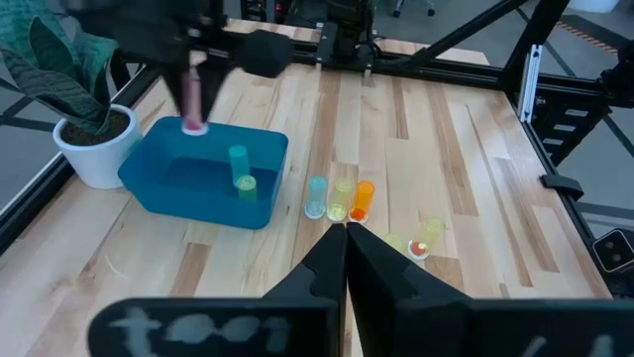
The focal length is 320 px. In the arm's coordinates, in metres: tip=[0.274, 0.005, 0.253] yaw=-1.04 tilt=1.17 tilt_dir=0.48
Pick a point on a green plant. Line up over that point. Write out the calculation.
Green plant: at (38, 48)
Spot straight below the gripper: below the picture
Error right in the picture ≈ -0.276 m
Error up in the picture ≈ 0.245 m
Picture right, in the arm's axes = (cos(yaw), sin(yaw)) = (cos(-1.04), sin(-1.04)) = (0.506, -0.862)
Picture up, in the arm's axes = (-sin(yaw), cos(yaw)) = (0.862, 0.506)
Move = error right × picture right + error up × picture up = -0.276 × (0.506, -0.862) + 0.245 × (0.862, 0.506) = (0.072, 0.362) m
Goal = tip + move = (0.274, 0.005) + (0.072, 0.362) = (0.346, 0.367) m
Distance to move = √(0.072² + 0.362²) = 0.369 m
Lined up to begin with (within 0.02 m)? 0.369 ≥ 0.02, so no
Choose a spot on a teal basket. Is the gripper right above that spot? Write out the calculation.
Teal basket: at (174, 172)
Spot straight below the gripper: below the picture
Error right in the picture ≈ -0.194 m
Error up in the picture ≈ 0.278 m
Picture right, in the arm's axes = (cos(yaw), sin(yaw)) = (cos(-1.04), sin(-1.04)) = (0.506, -0.862)
Picture up, in the arm's axes = (-sin(yaw), cos(yaw)) = (0.862, 0.506)
Move = error right × picture right + error up × picture up = -0.194 × (0.506, -0.862) + 0.278 × (0.862, 0.506) = (0.141, 0.308) m
Goal = tip + move = (0.274, 0.005) + (0.141, 0.308) = (0.415, 0.313) m
Distance to move = √(0.141² + 0.308²) = 0.339 m
Lined up (within 0.02 m)? 0.339 ≥ 0.02, so no
